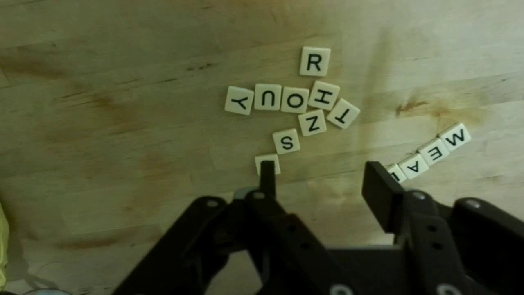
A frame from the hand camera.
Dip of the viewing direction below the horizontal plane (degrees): 61
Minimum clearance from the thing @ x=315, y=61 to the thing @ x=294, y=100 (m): 0.01
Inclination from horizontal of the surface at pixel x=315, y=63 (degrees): 1
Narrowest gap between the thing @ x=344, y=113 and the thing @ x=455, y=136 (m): 0.07
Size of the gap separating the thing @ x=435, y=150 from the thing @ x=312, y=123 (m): 0.08
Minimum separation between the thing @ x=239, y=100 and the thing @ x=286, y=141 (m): 0.03
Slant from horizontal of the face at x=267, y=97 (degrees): 2
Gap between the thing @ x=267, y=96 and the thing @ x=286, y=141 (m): 0.02
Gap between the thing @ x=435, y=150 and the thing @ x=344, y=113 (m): 0.06
